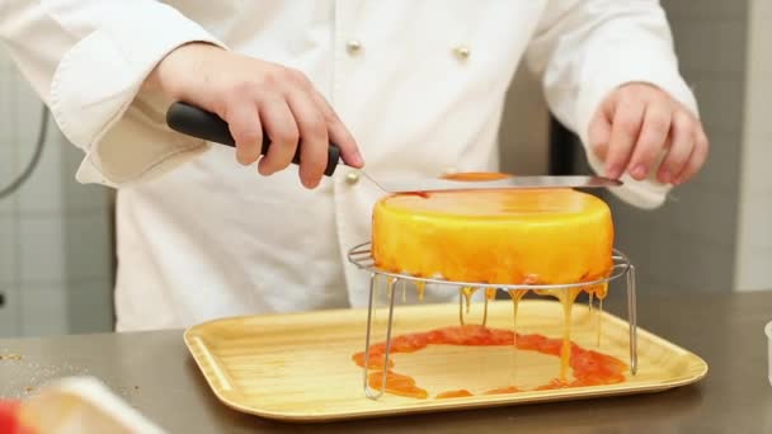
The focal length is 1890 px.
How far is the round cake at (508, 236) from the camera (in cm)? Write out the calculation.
Opposite edges: (371, 236), (614, 236)
True size ~ 17.1 cm
Size in pixels = 614 - 371 = 243 px
Distance = focal length * true size / size in pixels = 1890 * 17.1 / 243 = 133.0 cm
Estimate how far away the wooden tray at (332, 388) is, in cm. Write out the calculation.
Opposite edges: (209, 385), (693, 352)
True size ~ 36.0 cm
Size in pixels = sqrt((693 - 209)**2 + (385 - 352)**2) = 485 px
Distance = focal length * true size / size in pixels = 1890 * 36.0 / 485 = 140.3 cm
